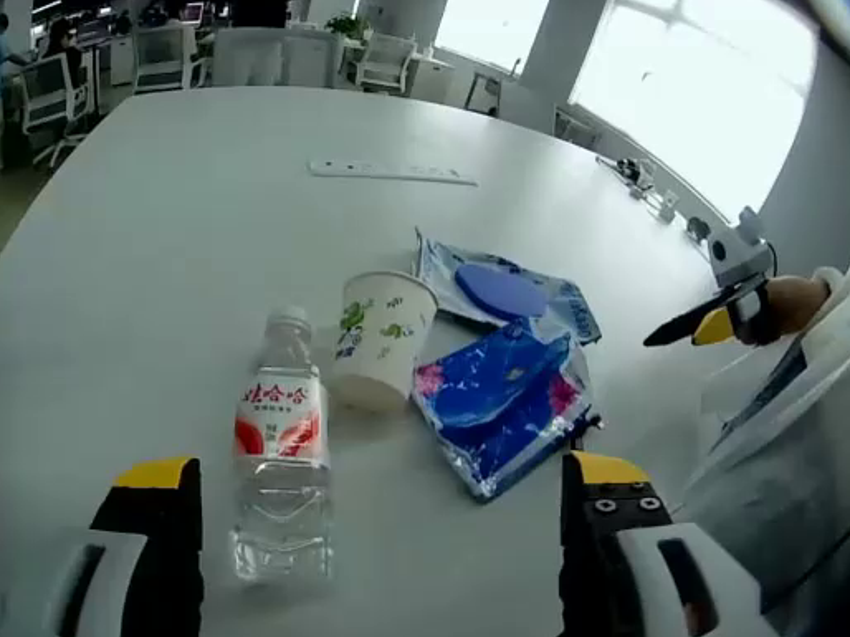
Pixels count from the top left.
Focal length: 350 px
the depth move for the white power strip to reach the crumpled blue packet, relative to the camera, is closer
the white paper cup is the destination; in depth from the camera, the white power strip goes closer
Sliding the white paper cup over to the white power strip would move it in the image in this vertical direction: up.
The crumpled blue packet is the target; the vertical direction the white power strip needs to travel in the image is down.
